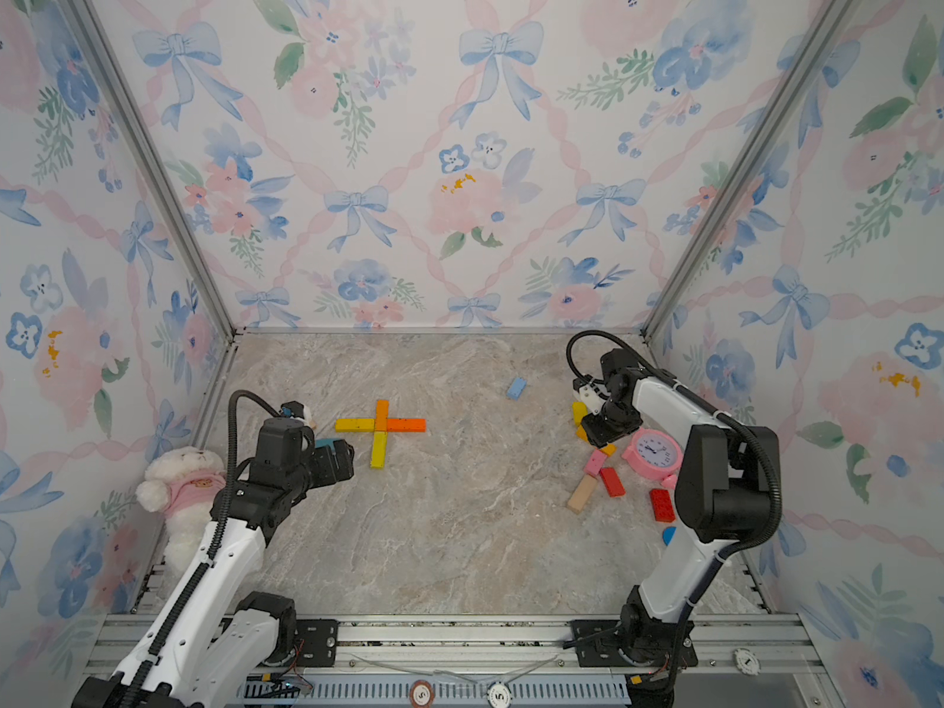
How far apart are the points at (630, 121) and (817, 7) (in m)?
0.29
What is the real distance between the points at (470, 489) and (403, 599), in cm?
25.2
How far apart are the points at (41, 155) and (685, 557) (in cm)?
104.8
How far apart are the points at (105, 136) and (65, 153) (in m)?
0.13
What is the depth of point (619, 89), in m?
0.81
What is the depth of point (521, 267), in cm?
111.0
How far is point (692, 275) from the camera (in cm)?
107.3
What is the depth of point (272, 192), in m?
0.95
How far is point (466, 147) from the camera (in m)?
0.89
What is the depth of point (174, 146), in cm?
87.4
